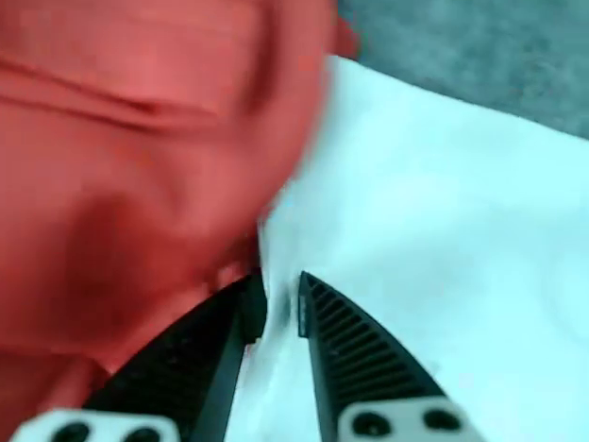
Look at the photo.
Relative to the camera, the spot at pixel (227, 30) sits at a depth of 0.116 meters.
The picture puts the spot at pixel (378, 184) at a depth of 0.132 meters.
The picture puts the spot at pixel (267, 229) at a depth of 0.132 meters.
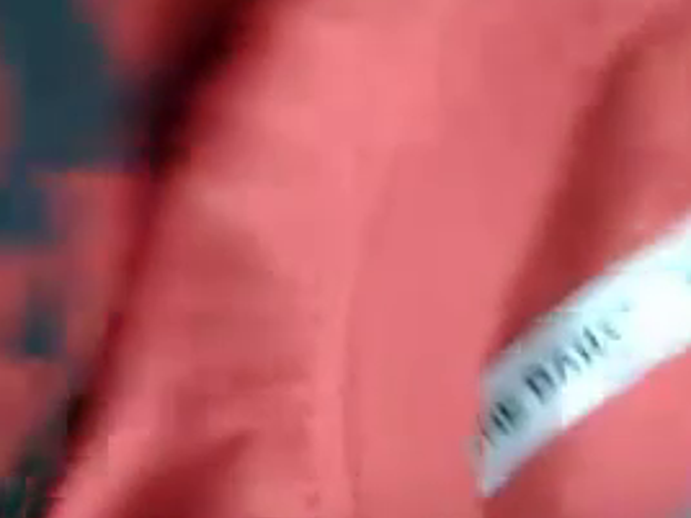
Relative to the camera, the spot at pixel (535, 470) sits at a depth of 0.144 meters.
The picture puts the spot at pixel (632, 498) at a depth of 0.144 meters.
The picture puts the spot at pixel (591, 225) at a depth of 0.132 meters.
